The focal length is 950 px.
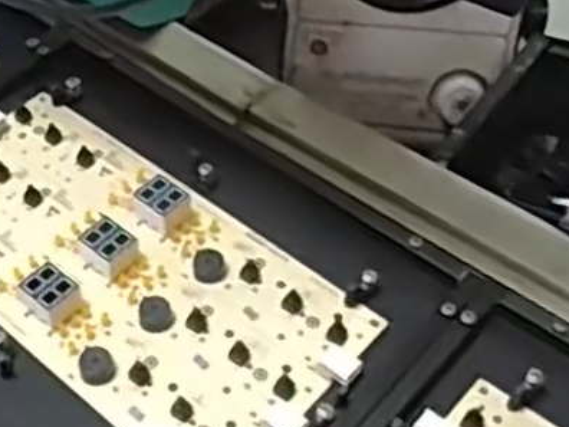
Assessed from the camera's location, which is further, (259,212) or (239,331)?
(259,212)

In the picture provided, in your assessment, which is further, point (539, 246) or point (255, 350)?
point (539, 246)

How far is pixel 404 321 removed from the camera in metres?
0.482

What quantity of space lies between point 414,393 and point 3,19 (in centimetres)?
35.8

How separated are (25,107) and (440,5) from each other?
0.265 meters

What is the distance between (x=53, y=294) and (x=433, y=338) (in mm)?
185

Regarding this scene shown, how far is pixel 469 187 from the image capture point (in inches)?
21.31

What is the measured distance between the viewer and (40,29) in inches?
23.57

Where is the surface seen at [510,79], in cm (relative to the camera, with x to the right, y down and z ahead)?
(13.5, -8.1, 59.8)

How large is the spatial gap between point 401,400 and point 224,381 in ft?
0.268

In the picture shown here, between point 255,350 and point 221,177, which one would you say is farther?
point 221,177

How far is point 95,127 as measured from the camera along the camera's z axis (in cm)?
56.5

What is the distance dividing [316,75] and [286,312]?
196mm

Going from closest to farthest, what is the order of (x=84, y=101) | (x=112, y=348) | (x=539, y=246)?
(x=112, y=348) → (x=539, y=246) → (x=84, y=101)

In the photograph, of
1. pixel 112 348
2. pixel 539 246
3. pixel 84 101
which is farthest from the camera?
pixel 84 101

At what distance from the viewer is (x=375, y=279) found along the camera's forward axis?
493 millimetres

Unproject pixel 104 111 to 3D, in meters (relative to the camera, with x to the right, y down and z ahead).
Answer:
(-0.110, -0.062, 0.573)

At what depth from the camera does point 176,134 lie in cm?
55.5

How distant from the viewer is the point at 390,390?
17.74 inches

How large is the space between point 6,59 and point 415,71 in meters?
0.261

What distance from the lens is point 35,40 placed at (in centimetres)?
59.8

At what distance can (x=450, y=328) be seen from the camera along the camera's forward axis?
47.6cm

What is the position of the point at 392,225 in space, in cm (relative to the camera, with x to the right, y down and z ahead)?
(5.7, 0.6, 51.9)
